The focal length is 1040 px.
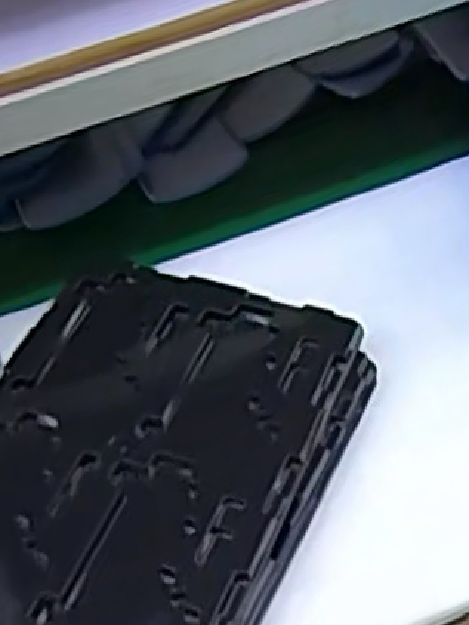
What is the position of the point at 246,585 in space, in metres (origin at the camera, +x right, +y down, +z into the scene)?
(0.007, 0.154, 0.594)

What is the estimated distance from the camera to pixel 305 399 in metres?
0.669

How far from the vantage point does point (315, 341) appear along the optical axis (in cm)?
69.7

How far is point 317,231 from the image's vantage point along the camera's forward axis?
805 millimetres

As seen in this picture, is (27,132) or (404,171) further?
(404,171)

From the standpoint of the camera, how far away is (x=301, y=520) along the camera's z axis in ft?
2.075

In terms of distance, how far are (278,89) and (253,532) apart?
422mm

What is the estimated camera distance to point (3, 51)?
0.650m

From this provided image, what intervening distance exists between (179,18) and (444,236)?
0.888 ft

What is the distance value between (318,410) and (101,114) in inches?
9.23

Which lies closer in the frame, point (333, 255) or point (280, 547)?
point (280, 547)

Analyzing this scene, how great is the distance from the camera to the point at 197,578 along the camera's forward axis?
1.980ft

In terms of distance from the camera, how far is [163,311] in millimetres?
728

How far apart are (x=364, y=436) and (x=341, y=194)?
0.720ft

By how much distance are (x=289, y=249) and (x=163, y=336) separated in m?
0.130

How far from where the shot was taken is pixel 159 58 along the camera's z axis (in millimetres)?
648

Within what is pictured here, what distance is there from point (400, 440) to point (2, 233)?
393 mm

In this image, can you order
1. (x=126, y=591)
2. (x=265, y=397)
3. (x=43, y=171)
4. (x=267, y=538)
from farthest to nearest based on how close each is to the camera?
(x=43, y=171) → (x=126, y=591) → (x=265, y=397) → (x=267, y=538)

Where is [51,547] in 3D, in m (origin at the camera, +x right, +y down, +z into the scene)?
(-0.106, 0.136, 0.617)

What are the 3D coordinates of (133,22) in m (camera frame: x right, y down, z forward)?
(-0.061, -0.177, 0.632)

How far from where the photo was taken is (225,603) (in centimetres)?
58.3

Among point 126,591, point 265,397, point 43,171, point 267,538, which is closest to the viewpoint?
point 267,538

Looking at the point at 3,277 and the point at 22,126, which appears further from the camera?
the point at 3,277
